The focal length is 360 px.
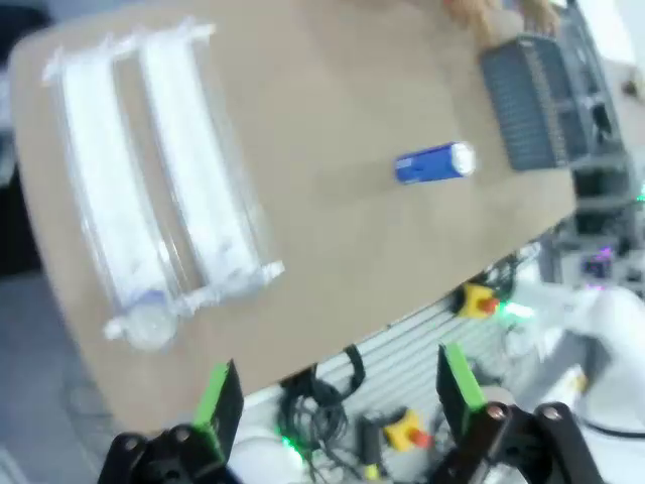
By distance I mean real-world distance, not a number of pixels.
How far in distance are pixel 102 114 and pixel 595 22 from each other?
262.2 centimetres

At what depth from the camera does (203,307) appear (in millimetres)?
457

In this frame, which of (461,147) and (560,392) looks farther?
(560,392)

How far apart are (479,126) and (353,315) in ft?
1.55

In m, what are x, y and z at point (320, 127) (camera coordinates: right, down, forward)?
(-0.013, -0.199, 0.520)

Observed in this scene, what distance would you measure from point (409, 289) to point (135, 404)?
1.536 ft

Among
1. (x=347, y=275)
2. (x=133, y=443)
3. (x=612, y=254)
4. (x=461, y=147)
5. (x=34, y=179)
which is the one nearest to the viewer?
(x=133, y=443)

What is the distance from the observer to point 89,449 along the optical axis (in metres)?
1.10

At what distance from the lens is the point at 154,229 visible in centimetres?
42.0

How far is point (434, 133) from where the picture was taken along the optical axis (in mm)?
625

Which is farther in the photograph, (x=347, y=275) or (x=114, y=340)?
(x=347, y=275)

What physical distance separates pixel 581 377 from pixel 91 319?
1437 millimetres

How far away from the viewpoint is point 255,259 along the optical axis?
0.48 metres

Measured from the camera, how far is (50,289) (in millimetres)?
1049

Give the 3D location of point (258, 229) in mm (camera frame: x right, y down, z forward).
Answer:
(-97, -43, 486)

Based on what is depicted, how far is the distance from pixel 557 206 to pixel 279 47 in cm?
80.3

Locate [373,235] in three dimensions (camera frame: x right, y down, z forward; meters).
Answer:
(0.069, -0.040, 0.574)

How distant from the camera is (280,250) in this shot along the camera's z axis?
503 mm

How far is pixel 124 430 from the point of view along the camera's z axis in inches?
16.02

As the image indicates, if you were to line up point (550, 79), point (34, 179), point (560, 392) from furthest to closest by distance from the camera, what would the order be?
1. point (560, 392)
2. point (550, 79)
3. point (34, 179)

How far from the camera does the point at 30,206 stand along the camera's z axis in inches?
13.44

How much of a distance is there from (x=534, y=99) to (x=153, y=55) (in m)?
0.68
